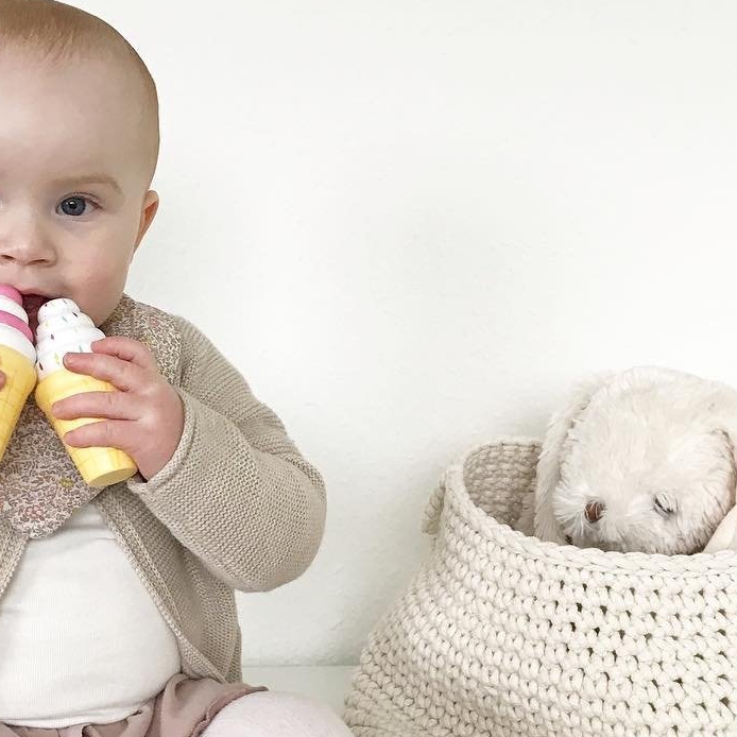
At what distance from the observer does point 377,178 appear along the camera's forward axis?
1.21 m

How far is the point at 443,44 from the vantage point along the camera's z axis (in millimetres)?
1205

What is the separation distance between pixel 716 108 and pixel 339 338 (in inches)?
18.4

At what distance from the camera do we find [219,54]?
3.85 feet

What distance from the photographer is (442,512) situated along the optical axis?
1.08m

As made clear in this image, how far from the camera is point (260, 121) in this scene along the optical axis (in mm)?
1187

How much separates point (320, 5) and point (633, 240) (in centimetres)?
41

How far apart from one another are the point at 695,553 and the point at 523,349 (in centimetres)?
34

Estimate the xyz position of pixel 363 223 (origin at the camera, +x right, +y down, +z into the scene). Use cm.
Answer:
(-1, -15, 122)

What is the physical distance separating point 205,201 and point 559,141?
14.7 inches

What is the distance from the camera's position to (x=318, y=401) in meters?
1.24

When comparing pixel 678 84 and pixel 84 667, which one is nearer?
pixel 84 667

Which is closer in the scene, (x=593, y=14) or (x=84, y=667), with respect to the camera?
(x=84, y=667)

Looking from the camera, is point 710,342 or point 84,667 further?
point 710,342

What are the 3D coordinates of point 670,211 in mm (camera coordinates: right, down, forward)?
(322, -167, 1263)

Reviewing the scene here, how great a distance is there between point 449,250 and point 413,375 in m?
0.14

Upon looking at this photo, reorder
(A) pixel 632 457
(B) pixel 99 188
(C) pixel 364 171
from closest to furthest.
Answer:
(B) pixel 99 188 → (A) pixel 632 457 → (C) pixel 364 171

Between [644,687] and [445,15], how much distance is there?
2.27ft

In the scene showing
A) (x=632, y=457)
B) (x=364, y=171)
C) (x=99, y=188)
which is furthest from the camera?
(x=364, y=171)

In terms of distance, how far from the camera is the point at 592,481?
1.03 m

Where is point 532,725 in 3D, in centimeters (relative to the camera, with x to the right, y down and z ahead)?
(13, 28, 90)

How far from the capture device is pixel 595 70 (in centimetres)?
123

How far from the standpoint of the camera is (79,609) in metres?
0.79
